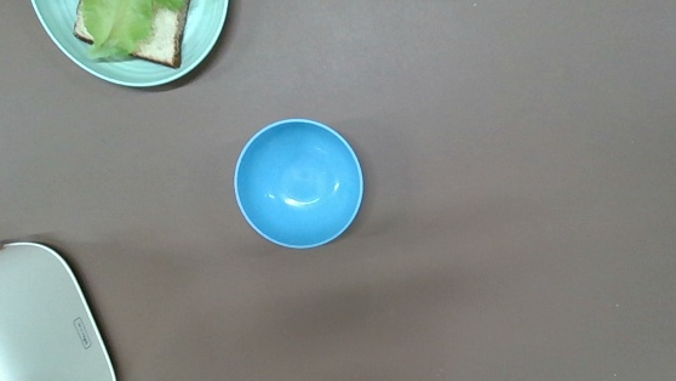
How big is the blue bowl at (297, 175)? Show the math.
Real span: about 13.4 cm
Opposite edges: (252, 137), (344, 229)
Span in the image = sqrt((344 - 252)^2 + (229 - 137)^2) = 130 px
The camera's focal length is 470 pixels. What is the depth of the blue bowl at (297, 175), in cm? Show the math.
Depth = focal length * real span / span in the image = 470 * 13.4 / 130 = 48.4 cm
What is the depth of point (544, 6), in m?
0.490
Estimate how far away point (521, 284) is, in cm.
57.7
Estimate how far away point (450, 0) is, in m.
0.488
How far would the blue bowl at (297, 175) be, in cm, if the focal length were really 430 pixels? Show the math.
Depth = focal length * real span / span in the image = 430 * 13.4 / 130 = 44.3 cm
